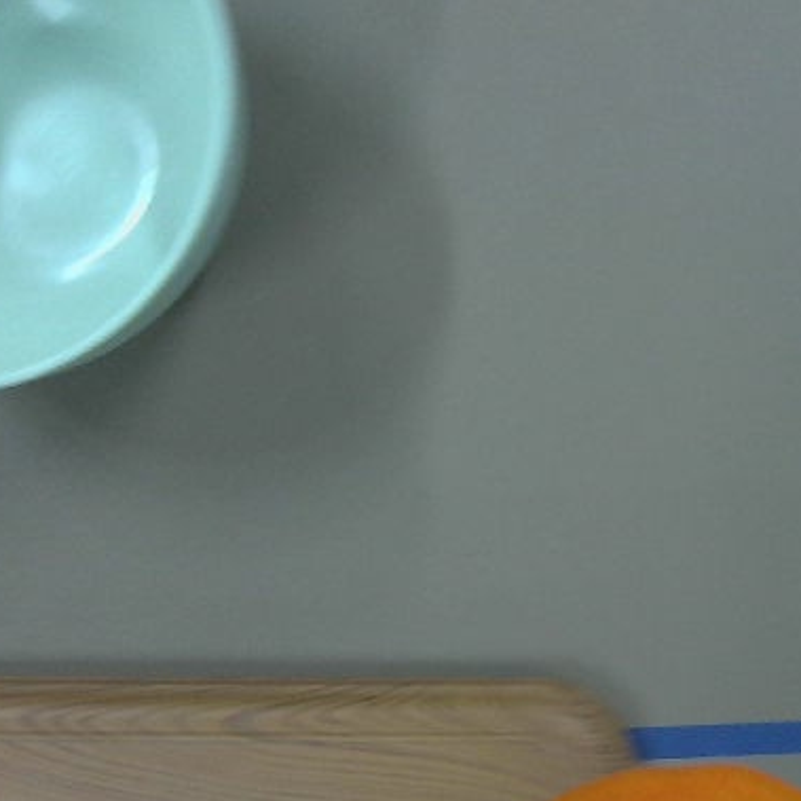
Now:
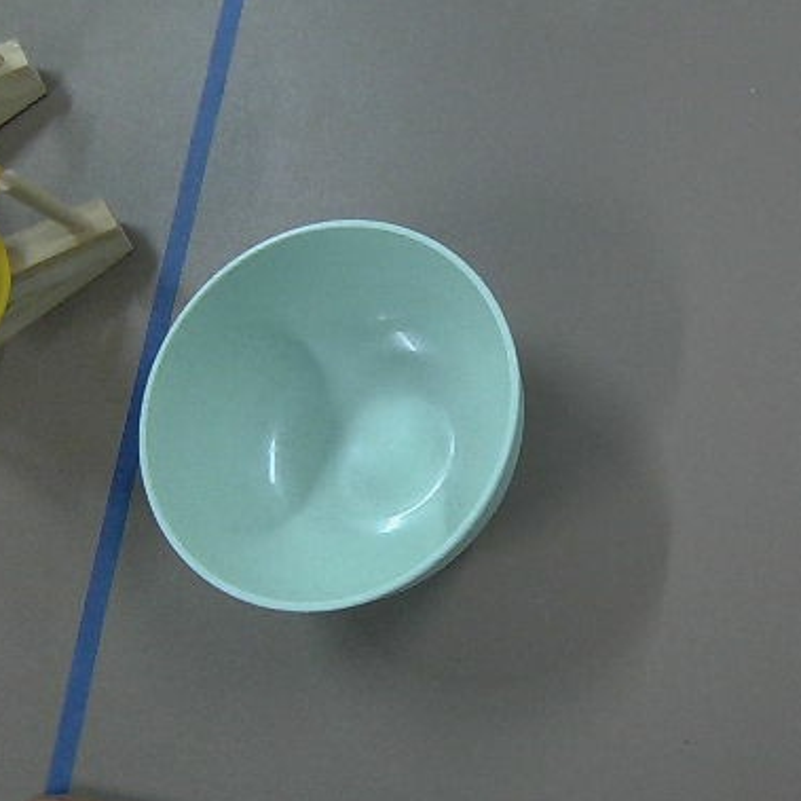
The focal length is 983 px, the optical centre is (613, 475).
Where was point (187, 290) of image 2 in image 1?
out of view
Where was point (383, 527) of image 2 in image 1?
[70, 273]
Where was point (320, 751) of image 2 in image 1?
[49, 558]
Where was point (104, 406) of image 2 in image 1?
out of view
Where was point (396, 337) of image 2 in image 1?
[43, 0]
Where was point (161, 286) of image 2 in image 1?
out of view
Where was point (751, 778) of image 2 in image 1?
[575, 512]
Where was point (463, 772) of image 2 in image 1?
[238, 555]
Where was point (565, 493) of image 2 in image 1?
[309, 206]
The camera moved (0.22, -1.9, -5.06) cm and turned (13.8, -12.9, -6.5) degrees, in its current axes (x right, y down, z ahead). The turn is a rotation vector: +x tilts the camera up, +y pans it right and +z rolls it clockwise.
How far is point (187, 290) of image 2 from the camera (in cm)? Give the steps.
Match in image 1: out of view, so can't triangulate
Depth ≈ 41.7 cm
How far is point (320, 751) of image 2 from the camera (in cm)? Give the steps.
Match in image 1: (49, 558)
Lens distortion: small
Corrected for the turn = (49, 558) rotated by (-13.8, 12.9, 6.5) degrees = (279, 736)
Disparity in x = 279 - 320 = -41 px
Pixels from centre = 279 - 613 = -334 px
Depth = (focal length · move right - pixels from centre · move ahead) / disparity = (983 · 0.22 - (-334) · (-5.06)) / (-41) = (216.26 - 1690.04) / (-41) = -1473.78 / (-41) = 35.9 cm
